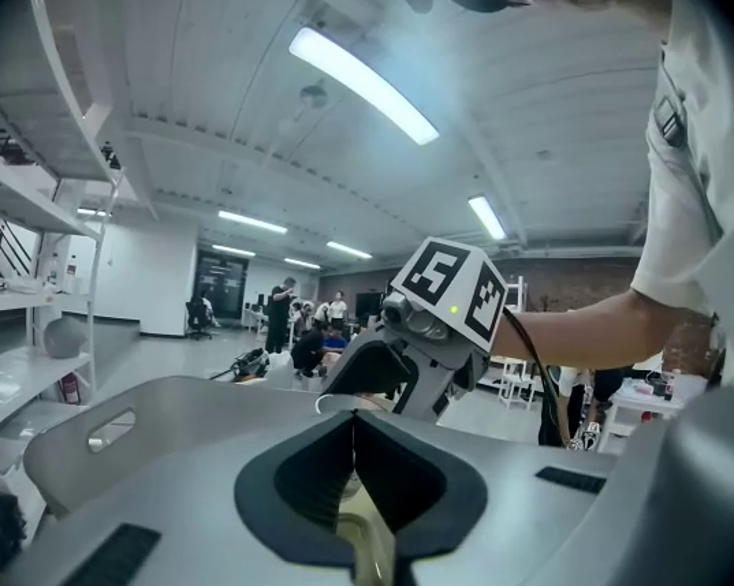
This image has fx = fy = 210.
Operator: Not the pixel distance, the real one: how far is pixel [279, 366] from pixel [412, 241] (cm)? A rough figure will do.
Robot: About 370 cm.
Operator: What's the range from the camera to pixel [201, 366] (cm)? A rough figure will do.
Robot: About 272 cm.
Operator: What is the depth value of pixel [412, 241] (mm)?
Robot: About 4488 mm.
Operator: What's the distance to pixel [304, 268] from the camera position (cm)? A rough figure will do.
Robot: About 554 cm.
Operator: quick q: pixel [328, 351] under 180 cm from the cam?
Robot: No.
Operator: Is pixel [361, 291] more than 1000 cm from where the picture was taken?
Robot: No.
